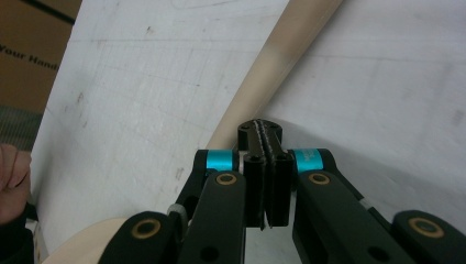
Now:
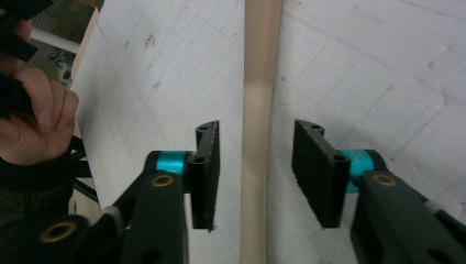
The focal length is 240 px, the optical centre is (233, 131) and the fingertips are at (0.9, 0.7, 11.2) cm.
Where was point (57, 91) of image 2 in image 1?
[7, 152]
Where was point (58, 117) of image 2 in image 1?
[9, 176]
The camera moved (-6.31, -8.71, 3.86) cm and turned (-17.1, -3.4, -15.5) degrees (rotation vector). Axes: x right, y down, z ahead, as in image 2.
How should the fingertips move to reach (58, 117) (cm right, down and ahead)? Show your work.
In image 1: (9, 176)
Lens distortion: small
Corrected for the turn = (9, 176) rotated by (17.1, 3.4, 15.5) degrees = (35, 46)
Disparity in y = 46 - 117 = -71 px
Pixels from centre = 46 - 131 = -85 px
Depth = (focal length × move down - pixels from centre × move ahead) / disparity = (240 × (-8.71) - (-85) × 3.86) / (-71) = (-2090.4 - (-328.1)) / (-71) = -1762.3 / (-71) = 24.8 cm
Right of the camera = (x - centre x) × depth / focal length = (58 - 233) × 24.8 / 240 = -18.1 cm
Down from the camera = (y - centre y) × depth / focal length = (117 - 131) × 24.8 / 240 = -1.4 cm
From the fingertips = (right, down, depth) - fingertips = (-18.1, -1.4, 24.8) - (0.9, 0.7, 11.2) = (-19.0, -2.1, 13.6) cm
Would closing now pinch that exact spot? no
